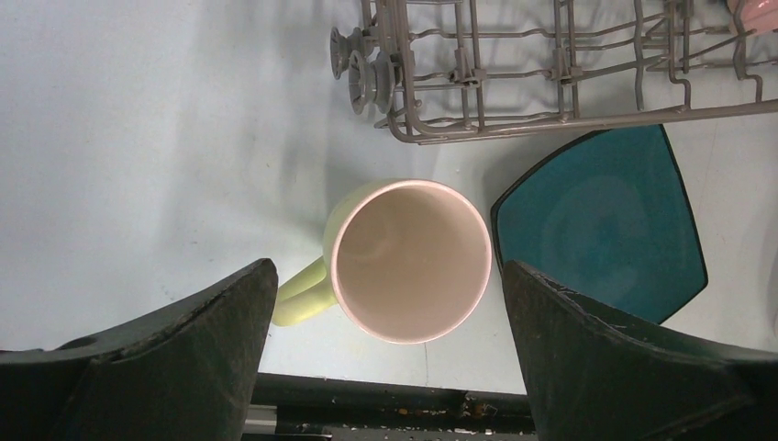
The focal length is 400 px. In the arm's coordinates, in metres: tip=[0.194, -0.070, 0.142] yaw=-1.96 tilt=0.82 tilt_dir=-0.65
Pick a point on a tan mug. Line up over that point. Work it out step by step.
Tan mug: at (401, 268)
Going straight down, the gripper lands at: (336, 228)
Error right in the image ≈ 0.040 m
Error up in the image ≈ -0.026 m
Image right, in the arm's axes = (cos(yaw), sin(yaw)) = (cos(-1.96), sin(-1.96)) = (-0.379, -0.925)
Image up, in the arm's axes = (-sin(yaw), cos(yaw)) = (0.925, -0.379)
Move = error right × image right + error up × image up = 0.040 × (-0.379, -0.925) + (-0.026) × (0.925, -0.379) = (-0.039, -0.027) m
Goal = tip + move = (0.194, -0.070) + (-0.039, -0.027) = (0.155, -0.097) m
Distance to move = √((-0.039)² + (-0.027)²) = 0.047 m
Lined up already (within 0.02 m)? 0.047 ≥ 0.02, so no
